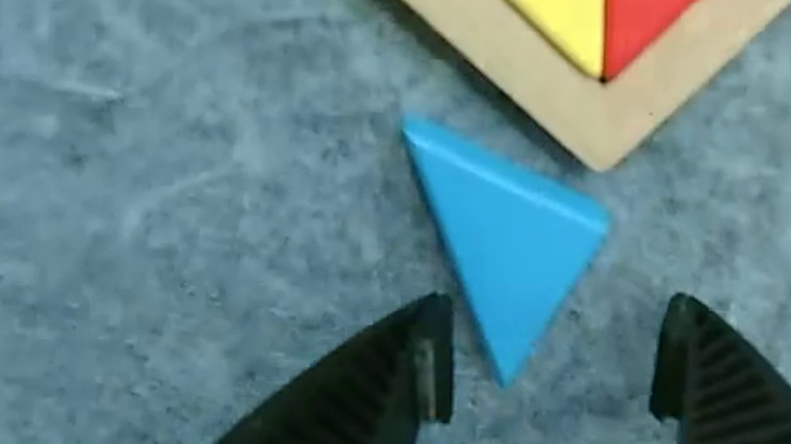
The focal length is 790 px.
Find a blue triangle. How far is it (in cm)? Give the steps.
Pixel: (511, 233)
Edge pixels: (447, 252), (588, 196)
Span in the image = √((588 - 447)² + (252 - 196)²) = 152 px
Physical span ≈ 2.3 cm
Distance from the camera = focal length · physical span / span in the image = 790 · 2.3 / 152 = 12.0 cm
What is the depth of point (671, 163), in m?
0.12
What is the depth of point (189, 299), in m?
0.13
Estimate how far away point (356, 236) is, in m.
0.13
